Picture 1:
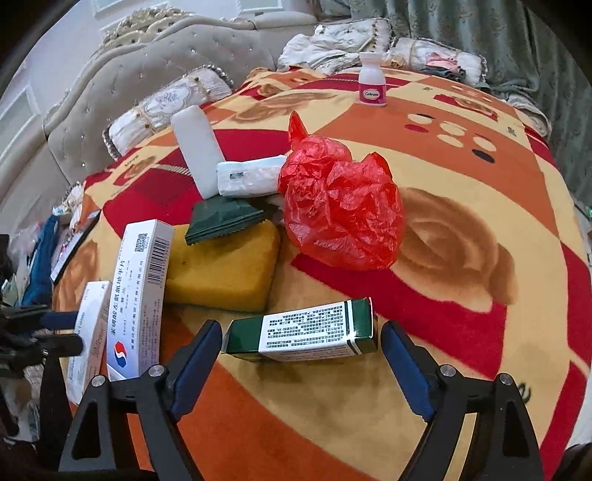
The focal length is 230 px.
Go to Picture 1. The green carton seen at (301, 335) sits 10 cm from the camera.
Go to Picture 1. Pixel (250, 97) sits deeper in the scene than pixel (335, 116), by 31 cm.
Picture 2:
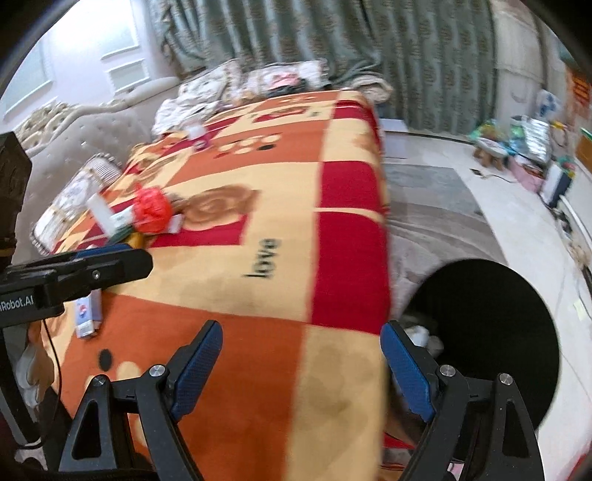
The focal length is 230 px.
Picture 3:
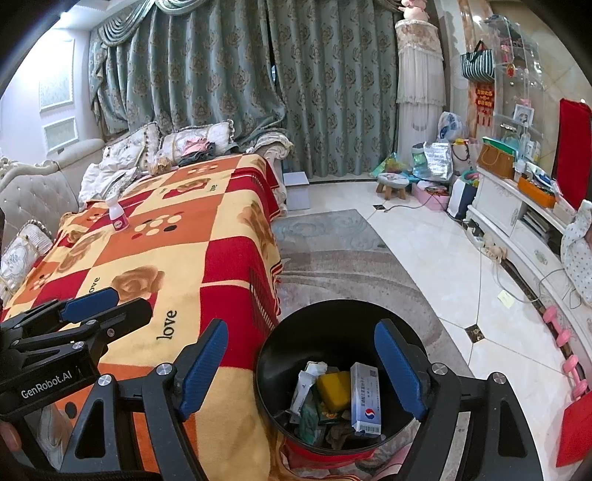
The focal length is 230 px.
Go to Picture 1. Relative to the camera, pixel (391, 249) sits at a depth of 9 cm.
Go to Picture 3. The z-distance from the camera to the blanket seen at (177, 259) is 38 cm.
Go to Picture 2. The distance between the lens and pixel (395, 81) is 131 cm.
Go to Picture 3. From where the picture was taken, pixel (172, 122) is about 149 cm away.
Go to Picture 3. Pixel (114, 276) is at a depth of 35 cm.
